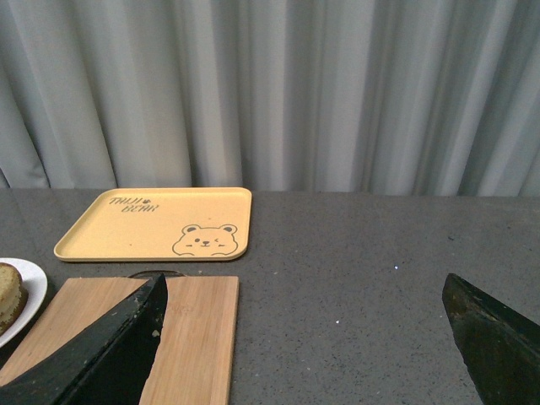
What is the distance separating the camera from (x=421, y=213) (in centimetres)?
65.0

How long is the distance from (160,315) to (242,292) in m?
0.384

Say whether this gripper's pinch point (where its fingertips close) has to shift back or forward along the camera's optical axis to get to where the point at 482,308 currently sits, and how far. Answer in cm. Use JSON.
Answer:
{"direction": "back", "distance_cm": 1.8}

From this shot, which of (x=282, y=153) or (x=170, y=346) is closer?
(x=170, y=346)

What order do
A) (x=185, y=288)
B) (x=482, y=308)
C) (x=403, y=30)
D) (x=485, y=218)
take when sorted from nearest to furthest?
(x=482, y=308) < (x=185, y=288) < (x=403, y=30) < (x=485, y=218)

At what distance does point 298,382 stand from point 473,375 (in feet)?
0.987

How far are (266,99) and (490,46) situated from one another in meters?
0.398

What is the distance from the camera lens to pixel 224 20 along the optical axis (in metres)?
0.575

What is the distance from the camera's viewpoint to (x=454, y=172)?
691 millimetres

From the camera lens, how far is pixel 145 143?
669 millimetres

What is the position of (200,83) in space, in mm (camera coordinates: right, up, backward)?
(-131, 230, -628)

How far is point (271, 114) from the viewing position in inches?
26.19

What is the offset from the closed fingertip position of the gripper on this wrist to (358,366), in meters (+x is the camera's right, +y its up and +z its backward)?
(0.088, -0.153, -0.266)

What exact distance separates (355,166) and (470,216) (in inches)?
9.44

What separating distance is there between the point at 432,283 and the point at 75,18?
724 mm

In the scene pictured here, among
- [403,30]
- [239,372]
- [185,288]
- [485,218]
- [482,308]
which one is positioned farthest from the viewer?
[485,218]

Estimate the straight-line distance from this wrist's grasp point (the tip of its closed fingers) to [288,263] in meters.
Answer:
0.424

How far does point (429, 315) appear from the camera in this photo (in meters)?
0.427

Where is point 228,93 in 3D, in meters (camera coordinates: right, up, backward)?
(-0.081, 0.217, -0.642)

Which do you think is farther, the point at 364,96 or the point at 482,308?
the point at 364,96

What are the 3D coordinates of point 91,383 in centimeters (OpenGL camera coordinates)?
(-3.5, -3.5, -6.5)

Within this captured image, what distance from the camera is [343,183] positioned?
28.75 inches

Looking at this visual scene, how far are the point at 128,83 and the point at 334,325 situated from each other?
53.7 cm

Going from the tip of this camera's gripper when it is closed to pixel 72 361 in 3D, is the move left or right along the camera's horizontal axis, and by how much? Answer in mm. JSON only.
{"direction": "left", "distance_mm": 46}

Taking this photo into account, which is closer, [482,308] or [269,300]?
[482,308]

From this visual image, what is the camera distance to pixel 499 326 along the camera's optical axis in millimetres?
77

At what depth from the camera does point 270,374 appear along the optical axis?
360mm
